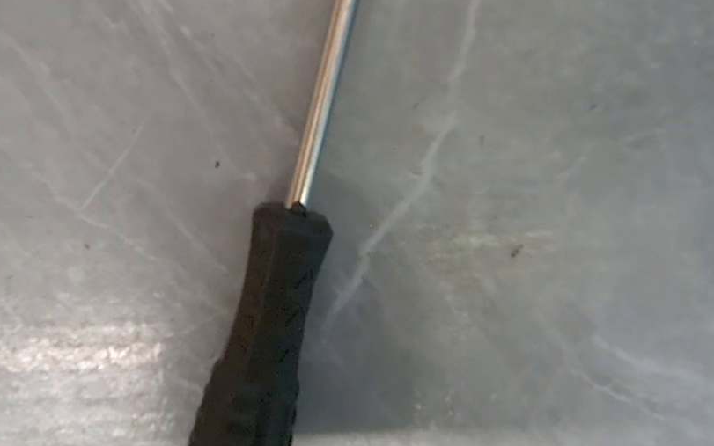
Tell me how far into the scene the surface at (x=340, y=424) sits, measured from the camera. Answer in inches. ~5.0 in
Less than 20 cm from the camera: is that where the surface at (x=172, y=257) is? yep
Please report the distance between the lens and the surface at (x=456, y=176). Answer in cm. ~11.9 cm
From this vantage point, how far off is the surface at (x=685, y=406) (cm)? ~13.6 cm
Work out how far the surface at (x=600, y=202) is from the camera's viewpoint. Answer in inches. ~4.9 in
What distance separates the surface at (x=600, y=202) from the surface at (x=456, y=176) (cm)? ~3.0 cm
